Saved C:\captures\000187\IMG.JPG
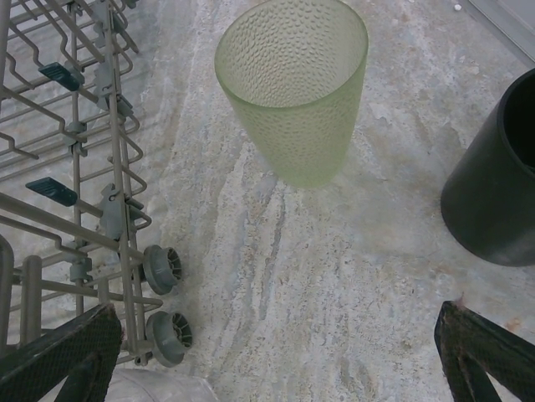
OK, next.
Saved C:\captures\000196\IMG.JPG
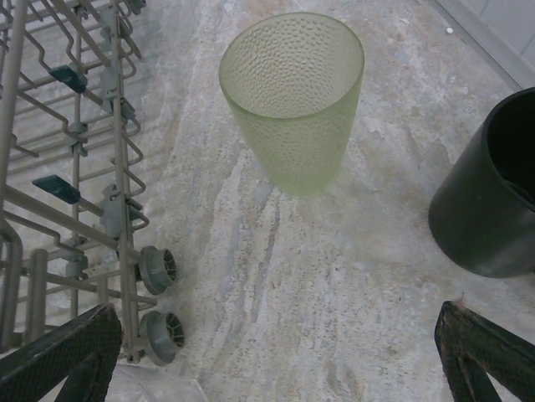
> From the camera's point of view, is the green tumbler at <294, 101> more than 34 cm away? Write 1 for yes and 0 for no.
0
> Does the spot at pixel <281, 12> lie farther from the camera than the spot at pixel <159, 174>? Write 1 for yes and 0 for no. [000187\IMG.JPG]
0
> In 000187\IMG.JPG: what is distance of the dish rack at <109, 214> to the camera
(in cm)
It's 18.7 cm away.
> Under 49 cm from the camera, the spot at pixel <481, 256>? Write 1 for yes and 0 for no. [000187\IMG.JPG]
1
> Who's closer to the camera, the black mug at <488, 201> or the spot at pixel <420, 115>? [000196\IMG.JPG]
The black mug at <488, 201> is closer.
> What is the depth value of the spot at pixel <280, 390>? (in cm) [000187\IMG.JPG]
20.8 cm or so.
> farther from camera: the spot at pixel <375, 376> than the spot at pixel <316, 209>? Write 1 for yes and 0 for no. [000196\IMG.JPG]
0
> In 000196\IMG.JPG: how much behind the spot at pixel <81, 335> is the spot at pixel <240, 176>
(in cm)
I'd say 20.7 cm.
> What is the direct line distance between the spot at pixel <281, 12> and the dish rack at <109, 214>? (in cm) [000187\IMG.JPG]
15.2 cm
